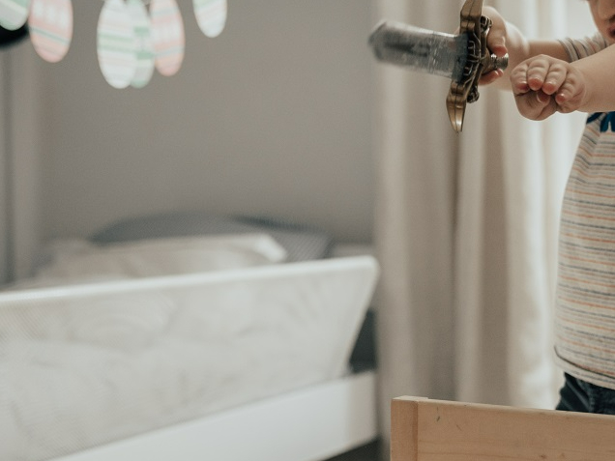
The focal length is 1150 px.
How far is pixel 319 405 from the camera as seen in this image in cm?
214

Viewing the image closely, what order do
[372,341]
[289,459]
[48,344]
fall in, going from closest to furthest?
[48,344], [289,459], [372,341]

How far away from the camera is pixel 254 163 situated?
106 inches

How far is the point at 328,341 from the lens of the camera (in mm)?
2126

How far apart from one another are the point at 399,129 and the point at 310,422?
2.04ft

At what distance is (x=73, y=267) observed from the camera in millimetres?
2211

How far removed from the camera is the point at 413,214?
2.35 meters

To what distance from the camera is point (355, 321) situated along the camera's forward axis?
218 cm

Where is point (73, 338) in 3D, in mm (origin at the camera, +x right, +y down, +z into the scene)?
(-299, 138, 1473)

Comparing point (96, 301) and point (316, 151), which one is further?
point (316, 151)

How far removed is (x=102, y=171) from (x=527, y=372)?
120 centimetres

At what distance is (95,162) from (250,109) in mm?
435

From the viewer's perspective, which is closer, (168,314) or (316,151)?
(168,314)

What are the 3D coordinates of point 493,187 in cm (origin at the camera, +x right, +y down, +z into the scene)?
(37, -9, 229)

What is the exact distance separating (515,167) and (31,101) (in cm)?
123

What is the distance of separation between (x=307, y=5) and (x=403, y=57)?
176 cm

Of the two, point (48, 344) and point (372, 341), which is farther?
point (372, 341)

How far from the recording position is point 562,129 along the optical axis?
222cm

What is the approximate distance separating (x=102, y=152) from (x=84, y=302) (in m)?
1.43

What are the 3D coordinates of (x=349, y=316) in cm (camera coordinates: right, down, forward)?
(8, 16, 215)

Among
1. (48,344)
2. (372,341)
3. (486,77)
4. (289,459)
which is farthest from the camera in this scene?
(372,341)

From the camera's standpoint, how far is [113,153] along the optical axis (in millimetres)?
2825

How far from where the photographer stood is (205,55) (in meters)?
2.72
